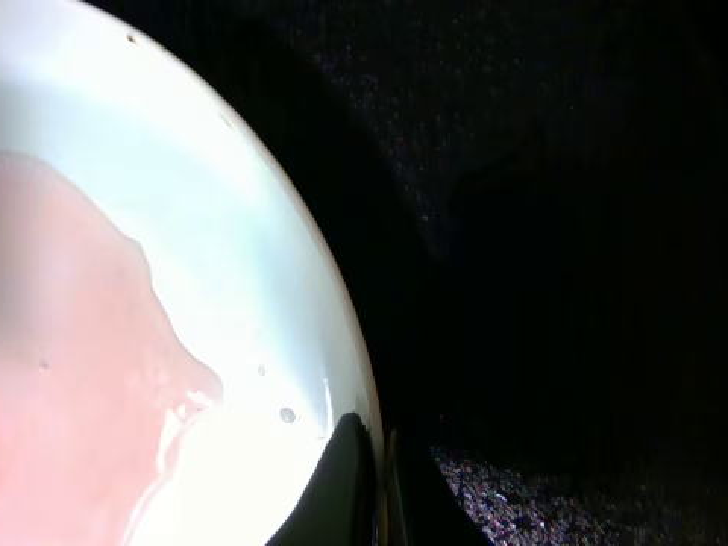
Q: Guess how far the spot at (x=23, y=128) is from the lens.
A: 10.7 centimeters
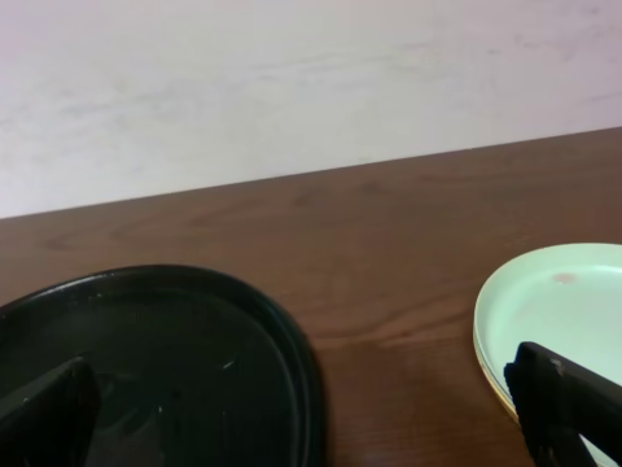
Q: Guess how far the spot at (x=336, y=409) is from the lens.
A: 27.7 centimeters
